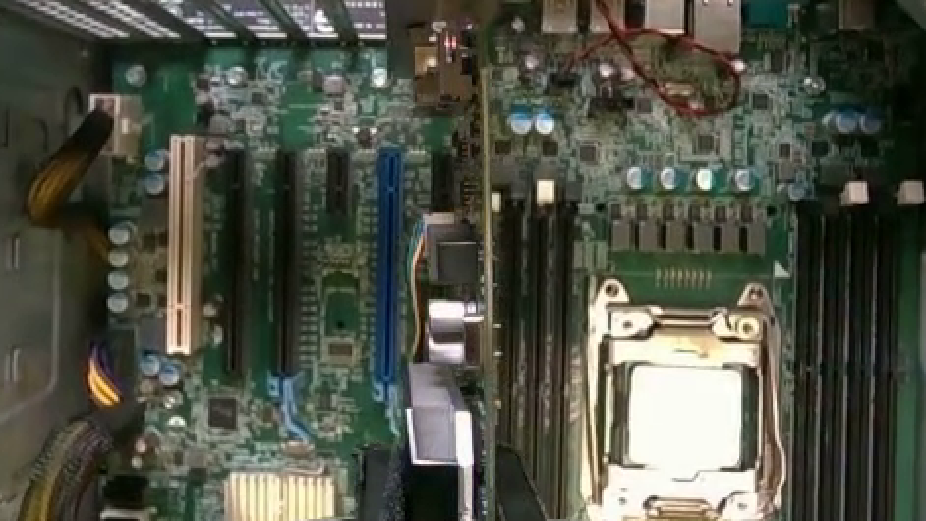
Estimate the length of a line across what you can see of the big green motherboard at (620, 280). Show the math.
Real size ≈ 31.7 cm
Opposite edges: (113, 270), (913, 287)
Apparent size = sqrt((913 - 113)^2 + (287 - 270)^2) = 800 px
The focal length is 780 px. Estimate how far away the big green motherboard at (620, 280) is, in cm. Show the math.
Depth = focal length * real size / apparent size = 780 * 31.7 / 800 = 30.9 cm
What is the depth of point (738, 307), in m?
0.302
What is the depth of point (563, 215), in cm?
30.4
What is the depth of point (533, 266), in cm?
30.5
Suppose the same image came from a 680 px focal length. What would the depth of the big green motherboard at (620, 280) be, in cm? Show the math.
Depth = focal length * real size / apparent size = 680 * 31.7 / 800 = 26.9 cm
